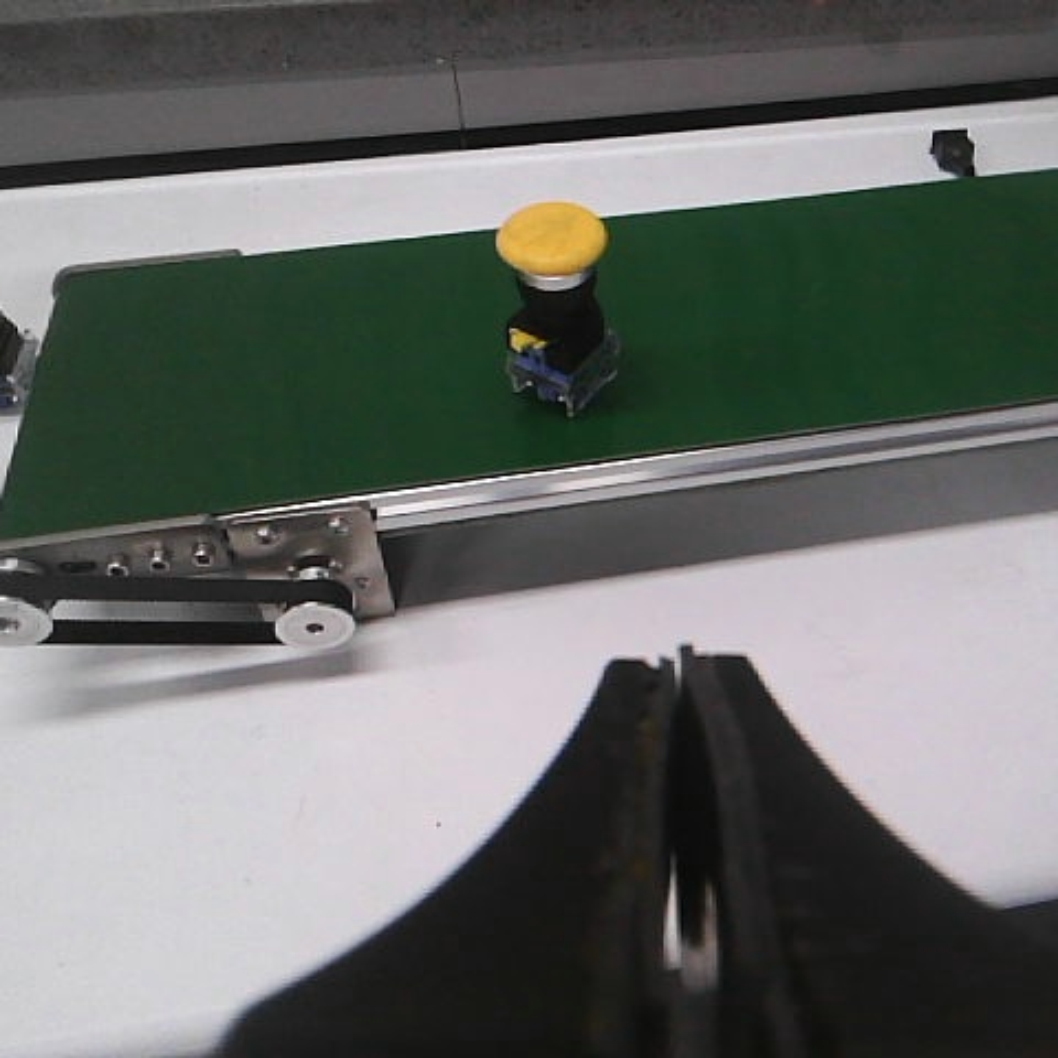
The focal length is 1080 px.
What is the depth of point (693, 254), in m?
0.482
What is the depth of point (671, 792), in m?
0.101
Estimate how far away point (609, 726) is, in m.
0.102
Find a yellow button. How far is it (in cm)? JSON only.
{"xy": [549, 236], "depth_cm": 37.6}
